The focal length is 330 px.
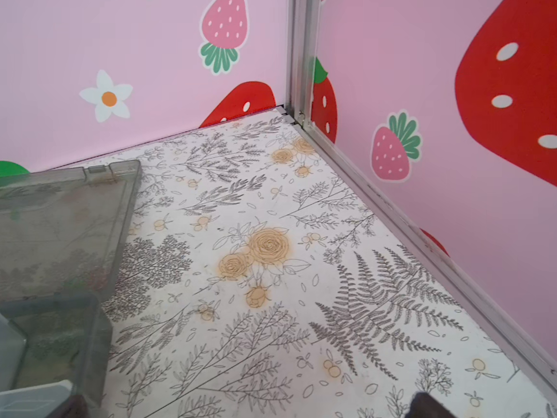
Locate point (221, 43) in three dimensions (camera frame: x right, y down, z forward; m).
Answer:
(-0.080, -0.210, 0.453)

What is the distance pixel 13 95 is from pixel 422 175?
480 mm

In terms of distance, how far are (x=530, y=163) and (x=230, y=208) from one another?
26.2 cm

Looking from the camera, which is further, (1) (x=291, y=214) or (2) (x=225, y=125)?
(2) (x=225, y=125)

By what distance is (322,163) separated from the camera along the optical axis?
415 mm

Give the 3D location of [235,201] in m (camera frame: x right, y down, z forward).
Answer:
(-0.050, -0.007, 0.368)

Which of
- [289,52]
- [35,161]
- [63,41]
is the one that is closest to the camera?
[63,41]

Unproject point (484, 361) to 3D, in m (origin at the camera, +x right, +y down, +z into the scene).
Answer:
(0.152, 0.106, 0.252)

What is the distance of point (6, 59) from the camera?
1.149 ft

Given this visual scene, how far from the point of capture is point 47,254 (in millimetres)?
309

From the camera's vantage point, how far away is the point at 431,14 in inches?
12.17

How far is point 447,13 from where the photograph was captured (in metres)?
0.296

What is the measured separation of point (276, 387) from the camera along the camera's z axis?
0.233m

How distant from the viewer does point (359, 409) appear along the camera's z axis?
0.226 metres

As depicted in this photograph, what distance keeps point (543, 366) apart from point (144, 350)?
12.64 inches

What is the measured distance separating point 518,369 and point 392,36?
301 millimetres

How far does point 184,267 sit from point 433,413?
25.5 cm

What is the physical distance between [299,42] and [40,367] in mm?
467

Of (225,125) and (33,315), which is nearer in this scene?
(33,315)

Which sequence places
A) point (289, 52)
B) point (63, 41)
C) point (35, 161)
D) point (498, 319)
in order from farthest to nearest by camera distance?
1. point (289, 52)
2. point (35, 161)
3. point (63, 41)
4. point (498, 319)

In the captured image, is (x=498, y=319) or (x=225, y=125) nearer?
(x=498, y=319)

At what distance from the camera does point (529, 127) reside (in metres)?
0.261

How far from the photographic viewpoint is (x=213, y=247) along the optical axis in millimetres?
322
